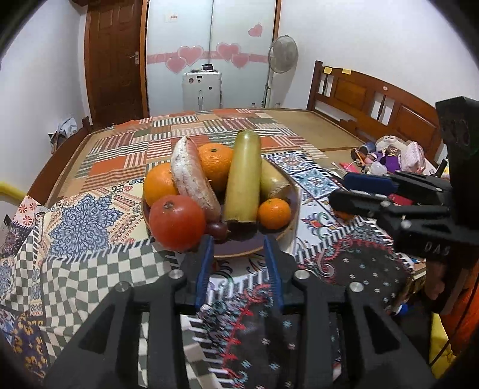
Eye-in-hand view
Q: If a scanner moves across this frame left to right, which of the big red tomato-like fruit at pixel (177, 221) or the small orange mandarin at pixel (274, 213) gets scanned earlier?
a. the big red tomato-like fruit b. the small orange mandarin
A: a.
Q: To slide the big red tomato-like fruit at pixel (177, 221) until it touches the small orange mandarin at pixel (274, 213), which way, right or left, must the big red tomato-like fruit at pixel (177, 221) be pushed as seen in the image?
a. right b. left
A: a.
